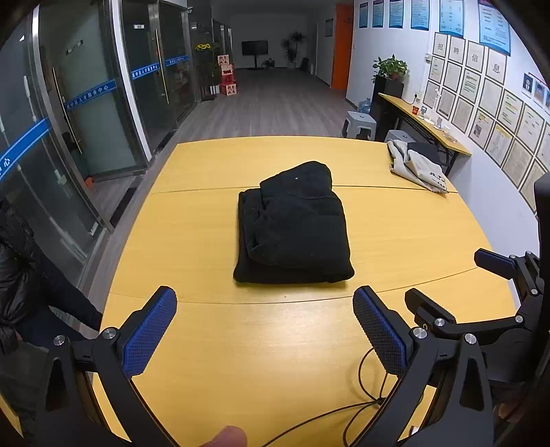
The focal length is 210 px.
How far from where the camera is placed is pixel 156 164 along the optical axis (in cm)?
240.0

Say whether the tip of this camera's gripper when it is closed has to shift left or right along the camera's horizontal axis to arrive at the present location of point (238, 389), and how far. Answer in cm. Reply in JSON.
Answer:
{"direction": "left", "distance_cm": 5.5}

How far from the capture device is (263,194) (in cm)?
68.2

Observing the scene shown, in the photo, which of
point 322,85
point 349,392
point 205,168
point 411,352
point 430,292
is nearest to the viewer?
point 411,352

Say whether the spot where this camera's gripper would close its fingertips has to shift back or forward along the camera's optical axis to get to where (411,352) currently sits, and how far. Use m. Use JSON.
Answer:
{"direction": "back", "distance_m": 0.071}

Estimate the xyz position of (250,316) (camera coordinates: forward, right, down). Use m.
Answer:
(0.450, -0.034, 0.200)

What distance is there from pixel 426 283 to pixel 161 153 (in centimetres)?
307.5

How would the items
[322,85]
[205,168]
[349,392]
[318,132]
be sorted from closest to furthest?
1. [349,392]
2. [205,168]
3. [318,132]
4. [322,85]

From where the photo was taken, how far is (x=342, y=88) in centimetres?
472.3

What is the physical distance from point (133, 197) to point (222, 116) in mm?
2291

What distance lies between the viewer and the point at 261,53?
557.6 centimetres

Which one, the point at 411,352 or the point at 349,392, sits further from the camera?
the point at 349,392

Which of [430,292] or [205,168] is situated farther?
[205,168]

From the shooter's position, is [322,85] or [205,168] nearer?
[205,168]

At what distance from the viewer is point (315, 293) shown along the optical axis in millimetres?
484

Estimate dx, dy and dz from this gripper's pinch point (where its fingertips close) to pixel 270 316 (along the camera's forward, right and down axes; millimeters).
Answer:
(319, 11, 165)

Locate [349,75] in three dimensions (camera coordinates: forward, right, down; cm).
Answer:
(407.6, 210.5, -384.1)

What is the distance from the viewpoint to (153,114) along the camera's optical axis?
2342mm

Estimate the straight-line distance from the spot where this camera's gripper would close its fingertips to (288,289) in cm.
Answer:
38.6

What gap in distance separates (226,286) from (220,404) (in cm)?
28.3

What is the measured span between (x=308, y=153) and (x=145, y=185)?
1.954m

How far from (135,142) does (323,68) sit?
6.182 m

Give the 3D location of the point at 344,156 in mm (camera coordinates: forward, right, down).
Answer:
(898, 362, -323)

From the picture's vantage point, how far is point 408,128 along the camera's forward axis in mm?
2263

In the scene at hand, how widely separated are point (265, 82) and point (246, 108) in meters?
2.557

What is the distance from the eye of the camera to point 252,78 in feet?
18.222

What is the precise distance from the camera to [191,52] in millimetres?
2988
